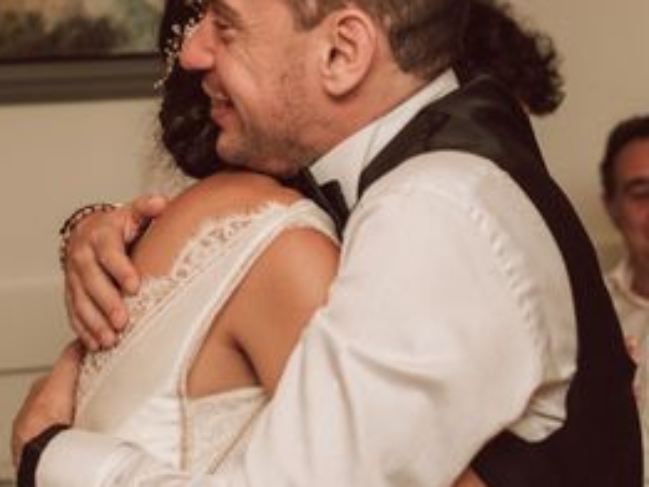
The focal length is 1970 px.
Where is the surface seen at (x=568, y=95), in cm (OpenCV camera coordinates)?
(58, -35, 471)

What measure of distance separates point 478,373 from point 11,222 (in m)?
2.56

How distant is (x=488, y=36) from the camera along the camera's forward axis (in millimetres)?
2494

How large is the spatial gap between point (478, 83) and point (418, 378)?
1.28 ft

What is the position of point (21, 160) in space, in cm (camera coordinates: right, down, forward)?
(-66, -18, 429)

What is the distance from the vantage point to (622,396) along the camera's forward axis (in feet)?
6.88

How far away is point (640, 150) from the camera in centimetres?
437

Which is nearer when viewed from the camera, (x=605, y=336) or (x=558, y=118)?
(x=605, y=336)

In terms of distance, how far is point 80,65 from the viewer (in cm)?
429

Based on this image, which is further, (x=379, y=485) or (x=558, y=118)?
(x=558, y=118)

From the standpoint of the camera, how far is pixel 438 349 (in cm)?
185

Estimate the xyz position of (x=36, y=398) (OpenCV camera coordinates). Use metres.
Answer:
(-0.33, 0.18, 2.27)

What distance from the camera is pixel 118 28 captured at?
432 centimetres

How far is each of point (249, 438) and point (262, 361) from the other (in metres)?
0.11

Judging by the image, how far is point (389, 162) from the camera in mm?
2024

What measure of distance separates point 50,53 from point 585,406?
2480mm

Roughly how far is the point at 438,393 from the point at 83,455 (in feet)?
1.26

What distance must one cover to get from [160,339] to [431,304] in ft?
1.15

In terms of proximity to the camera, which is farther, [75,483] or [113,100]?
[113,100]

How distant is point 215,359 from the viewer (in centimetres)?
205

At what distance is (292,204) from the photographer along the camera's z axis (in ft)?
6.80
